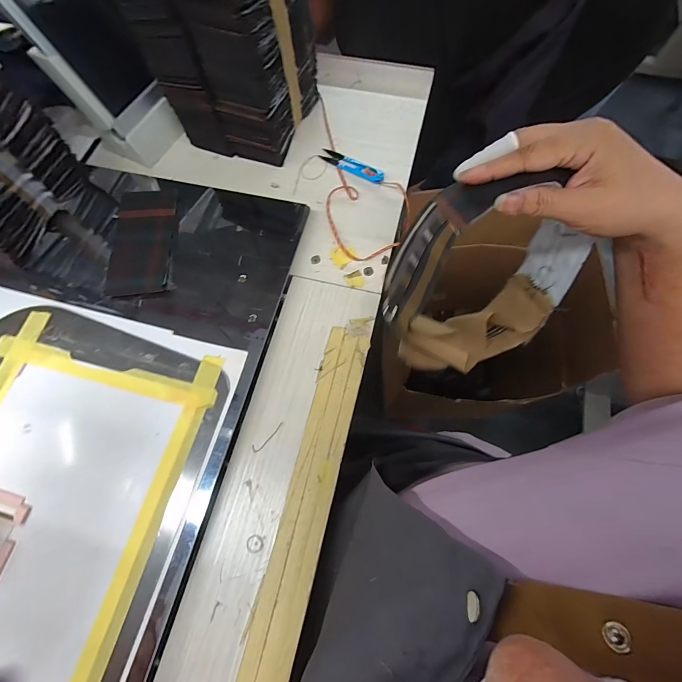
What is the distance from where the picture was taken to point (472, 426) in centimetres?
103.9

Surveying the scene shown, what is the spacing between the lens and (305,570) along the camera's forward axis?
1.016ft

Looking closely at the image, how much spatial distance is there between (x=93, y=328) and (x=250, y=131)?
0.306 m

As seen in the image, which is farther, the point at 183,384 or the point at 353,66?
the point at 353,66

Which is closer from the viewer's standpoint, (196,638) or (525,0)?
(196,638)

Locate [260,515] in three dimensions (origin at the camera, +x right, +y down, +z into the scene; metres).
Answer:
(-0.079, 0.170, 0.326)

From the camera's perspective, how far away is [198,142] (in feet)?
1.570

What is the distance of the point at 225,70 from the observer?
1.217 ft

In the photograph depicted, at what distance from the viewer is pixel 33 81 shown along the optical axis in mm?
446

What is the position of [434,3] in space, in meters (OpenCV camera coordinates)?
(0.153, -0.552, 0.546)

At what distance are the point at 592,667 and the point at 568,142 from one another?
0.292 meters

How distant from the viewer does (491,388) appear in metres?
1.138

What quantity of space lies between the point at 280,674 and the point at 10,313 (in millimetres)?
457

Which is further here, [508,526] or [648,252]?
[648,252]

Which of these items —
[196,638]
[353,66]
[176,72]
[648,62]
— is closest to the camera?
[196,638]

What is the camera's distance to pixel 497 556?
7.85 inches

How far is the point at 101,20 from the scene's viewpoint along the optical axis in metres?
0.446

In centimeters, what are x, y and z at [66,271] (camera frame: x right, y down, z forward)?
(-36.9, -9.2, 44.8)

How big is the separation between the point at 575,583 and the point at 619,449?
10.0 cm

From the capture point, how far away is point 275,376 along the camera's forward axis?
37.4cm

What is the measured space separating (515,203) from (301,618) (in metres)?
0.387

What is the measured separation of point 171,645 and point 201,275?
363mm

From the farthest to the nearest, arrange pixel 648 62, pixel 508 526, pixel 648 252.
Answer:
pixel 648 62 > pixel 648 252 > pixel 508 526
